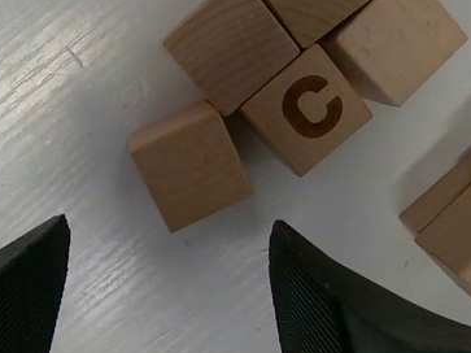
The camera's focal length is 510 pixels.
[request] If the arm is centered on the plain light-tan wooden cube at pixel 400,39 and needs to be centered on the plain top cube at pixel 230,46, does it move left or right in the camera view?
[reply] Left.
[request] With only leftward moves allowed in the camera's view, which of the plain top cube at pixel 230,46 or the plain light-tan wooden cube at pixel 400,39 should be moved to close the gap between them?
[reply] The plain light-tan wooden cube.
